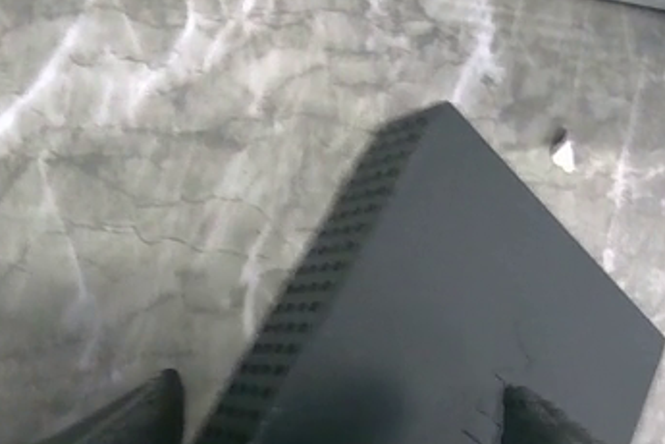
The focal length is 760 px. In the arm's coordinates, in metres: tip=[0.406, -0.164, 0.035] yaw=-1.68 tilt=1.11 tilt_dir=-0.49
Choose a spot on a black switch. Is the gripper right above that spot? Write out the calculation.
Black switch: at (411, 342)
Where the gripper would land: (339, 397)
Error right in the picture: about 0.016 m
Error up in the picture: about 0.011 m
Picture right, in the arm's axes = (cos(yaw), sin(yaw)) = (cos(-1.68), sin(-1.68)) = (-0.109, -0.994)
Picture up, in the arm's axes = (-sin(yaw), cos(yaw)) = (0.994, -0.109)
Move = error right * picture right + error up * picture up = 0.016 * (-0.109, -0.994) + 0.011 * (0.994, -0.109) = (0.009, -0.017) m
New position = tip + move = (0.406, -0.164) + (0.009, -0.017) = (0.415, -0.181) m
Length of the move = sqrt(0.009^2 + (-0.017)^2) = 0.019 m
Lined up (within 0.02 m)? 0.019 < 0.02, so yes
